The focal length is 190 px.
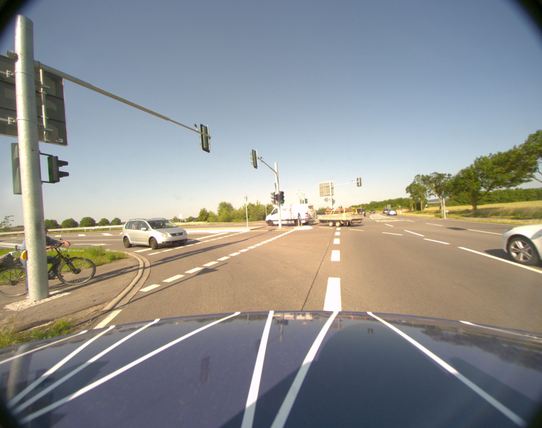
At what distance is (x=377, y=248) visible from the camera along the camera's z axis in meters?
7.74

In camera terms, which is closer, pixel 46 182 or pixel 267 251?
pixel 46 182

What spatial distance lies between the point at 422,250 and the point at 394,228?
8.22 metres

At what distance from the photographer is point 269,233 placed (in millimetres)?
14966

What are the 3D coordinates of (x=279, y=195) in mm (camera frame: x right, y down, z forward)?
(652, -1925, 17452)

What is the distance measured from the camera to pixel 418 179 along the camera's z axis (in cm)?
5777

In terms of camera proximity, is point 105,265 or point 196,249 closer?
point 105,265

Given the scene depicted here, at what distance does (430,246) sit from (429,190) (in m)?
67.2

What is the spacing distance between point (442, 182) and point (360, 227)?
151 ft

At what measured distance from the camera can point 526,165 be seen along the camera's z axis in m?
22.5

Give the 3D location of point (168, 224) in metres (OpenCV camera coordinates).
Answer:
(-6.12, 0.48, 11.29)

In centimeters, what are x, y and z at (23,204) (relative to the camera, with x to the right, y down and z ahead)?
(-508, -24, 389)

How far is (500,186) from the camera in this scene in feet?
107

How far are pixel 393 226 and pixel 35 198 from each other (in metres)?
19.2

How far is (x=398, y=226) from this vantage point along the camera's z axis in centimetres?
1636

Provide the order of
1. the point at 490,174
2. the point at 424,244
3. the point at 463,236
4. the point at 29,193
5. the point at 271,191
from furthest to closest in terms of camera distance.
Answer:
the point at 490,174 > the point at 271,191 > the point at 463,236 > the point at 424,244 > the point at 29,193

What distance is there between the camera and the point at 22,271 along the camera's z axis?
12.7 feet

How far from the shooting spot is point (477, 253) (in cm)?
629

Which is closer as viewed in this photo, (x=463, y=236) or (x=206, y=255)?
(x=206, y=255)

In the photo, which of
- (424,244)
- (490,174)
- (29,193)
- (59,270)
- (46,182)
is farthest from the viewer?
(490,174)

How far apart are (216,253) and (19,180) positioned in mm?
5777

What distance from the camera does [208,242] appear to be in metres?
12.3

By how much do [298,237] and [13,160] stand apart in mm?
10942
